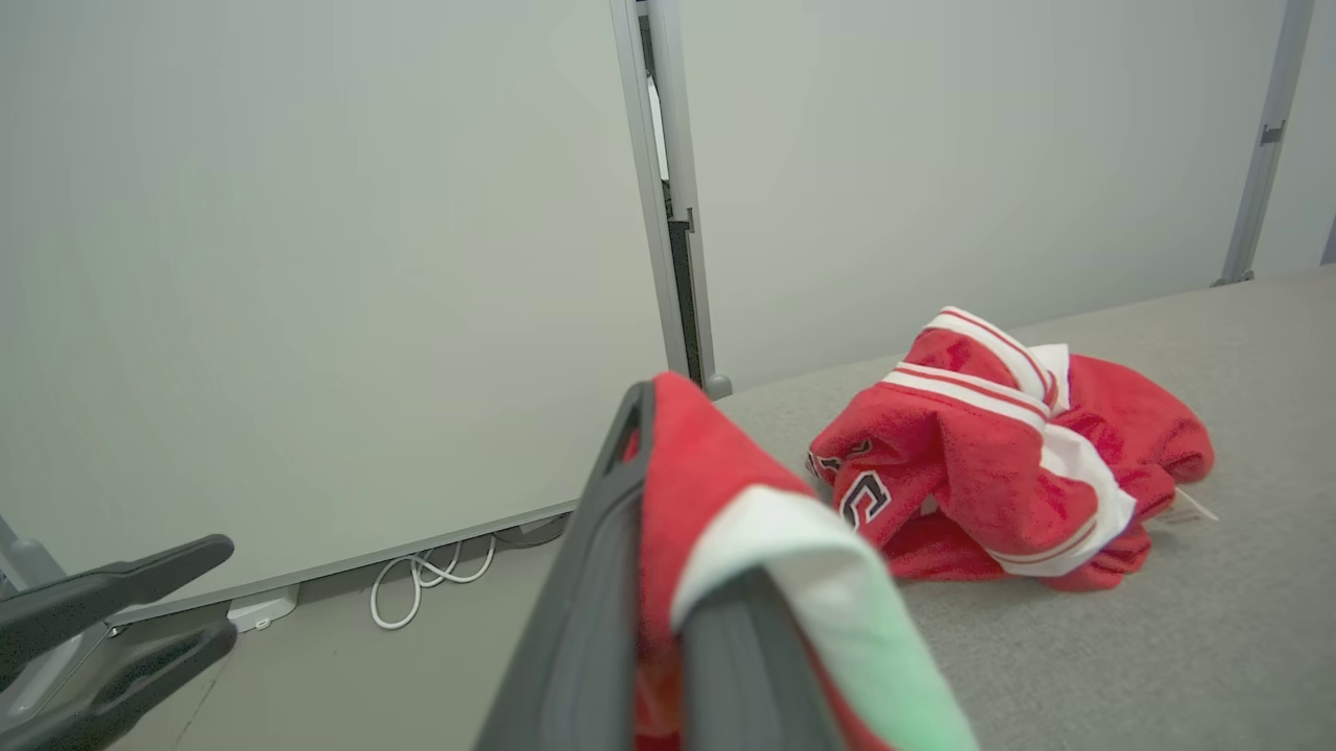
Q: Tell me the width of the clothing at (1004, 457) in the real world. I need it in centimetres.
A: 15.8 cm
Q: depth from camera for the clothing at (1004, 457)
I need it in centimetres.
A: 21.6 cm
